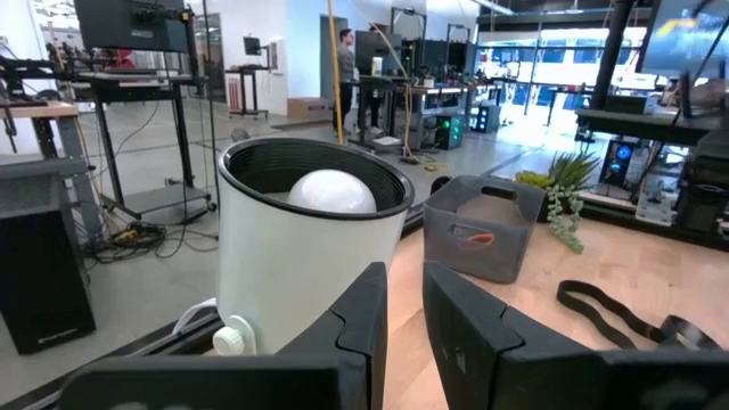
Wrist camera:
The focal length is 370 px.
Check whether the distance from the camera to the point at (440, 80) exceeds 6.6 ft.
Yes
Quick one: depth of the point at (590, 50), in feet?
14.8 ft
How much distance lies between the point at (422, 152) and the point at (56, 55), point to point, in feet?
12.0 ft
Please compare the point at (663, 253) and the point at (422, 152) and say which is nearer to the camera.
The point at (663, 253)
